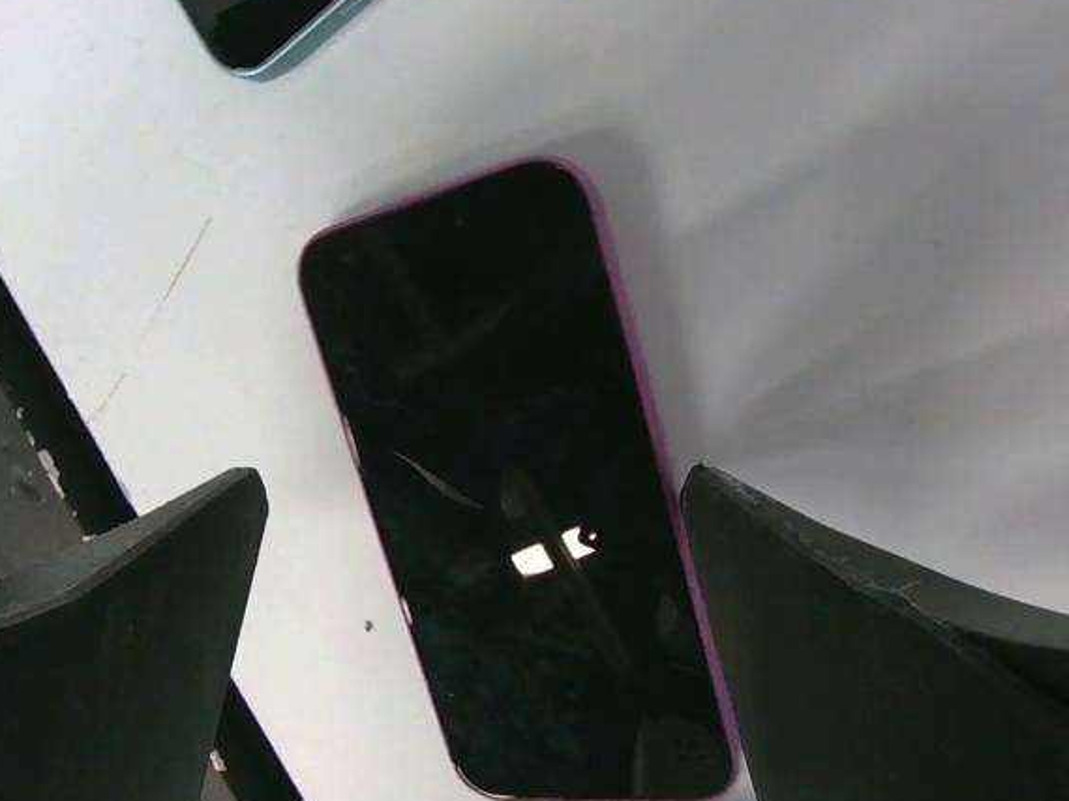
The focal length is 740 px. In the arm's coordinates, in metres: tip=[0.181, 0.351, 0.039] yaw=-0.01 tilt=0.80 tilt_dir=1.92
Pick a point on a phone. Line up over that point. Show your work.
Phone: at (475, 338)
Where the gripper would land: (497, 463)
Offset right in the image: about -0.005 m
Offset up in the image: about 0.028 m
Image right, in the arm's axes = (cos(yaw), sin(yaw)) = (cos(-0.01), sin(-0.01)) = (1.000, -0.010)
Image up, in the arm's axes = (-sin(yaw), cos(yaw)) = (0.010, 1.000)
Move = offset right * image right + offset up * image up = -0.005 * (1.000, -0.010) + 0.028 * (0.010, 1.000) = (-0.005, 0.028) m
Goal = tip + move = (0.181, 0.351) + (-0.005, 0.028) = (0.176, 0.379) m
Length of the move = sqrt((-0.005)^2 + 0.028^2) = 0.028 m
Already lined up (within 0.02 m)? 0.028 >= 0.02, so no
